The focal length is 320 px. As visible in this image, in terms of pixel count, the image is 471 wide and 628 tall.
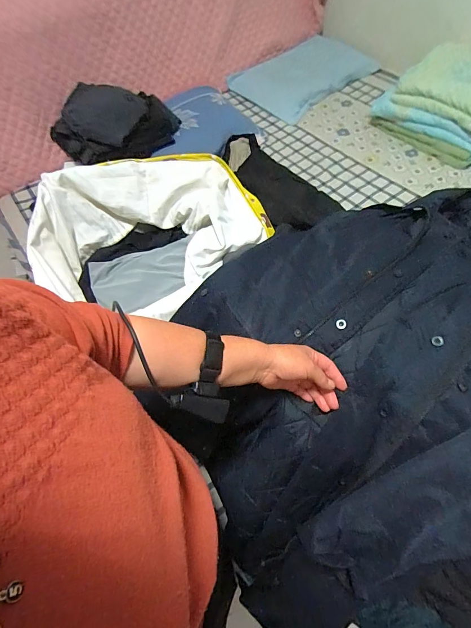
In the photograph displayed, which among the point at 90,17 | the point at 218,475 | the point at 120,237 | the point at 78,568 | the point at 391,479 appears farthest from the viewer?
the point at 90,17

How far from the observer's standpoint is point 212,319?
0.593m

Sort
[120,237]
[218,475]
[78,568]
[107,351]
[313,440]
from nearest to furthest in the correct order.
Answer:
[78,568] → [107,351] → [313,440] → [218,475] → [120,237]

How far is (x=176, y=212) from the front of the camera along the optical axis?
0.806 metres

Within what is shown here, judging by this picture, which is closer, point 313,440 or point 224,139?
point 313,440

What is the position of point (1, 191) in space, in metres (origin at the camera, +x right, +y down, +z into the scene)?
(-0.934, -0.485, 1.313)

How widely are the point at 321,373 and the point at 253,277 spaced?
22.8 cm

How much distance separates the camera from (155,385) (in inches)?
14.77

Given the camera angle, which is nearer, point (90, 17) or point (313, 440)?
point (313, 440)

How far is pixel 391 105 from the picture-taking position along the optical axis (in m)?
1.348

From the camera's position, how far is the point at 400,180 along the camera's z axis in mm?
1271

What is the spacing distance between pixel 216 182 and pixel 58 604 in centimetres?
80.5

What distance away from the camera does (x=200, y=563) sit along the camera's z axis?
273 millimetres

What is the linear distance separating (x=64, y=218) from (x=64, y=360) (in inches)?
24.29

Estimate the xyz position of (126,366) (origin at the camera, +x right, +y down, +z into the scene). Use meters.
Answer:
(-0.121, 0.059, 0.357)

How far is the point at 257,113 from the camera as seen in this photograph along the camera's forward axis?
1.560 m

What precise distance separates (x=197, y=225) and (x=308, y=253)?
32.2 centimetres

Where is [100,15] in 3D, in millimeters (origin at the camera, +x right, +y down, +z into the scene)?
(-461, -1018, 1140)

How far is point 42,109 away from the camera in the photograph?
122.3 centimetres

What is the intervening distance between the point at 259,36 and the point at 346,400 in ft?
6.045

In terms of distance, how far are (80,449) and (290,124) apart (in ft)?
5.415

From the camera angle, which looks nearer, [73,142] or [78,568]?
[78,568]

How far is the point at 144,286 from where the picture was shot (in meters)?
0.736
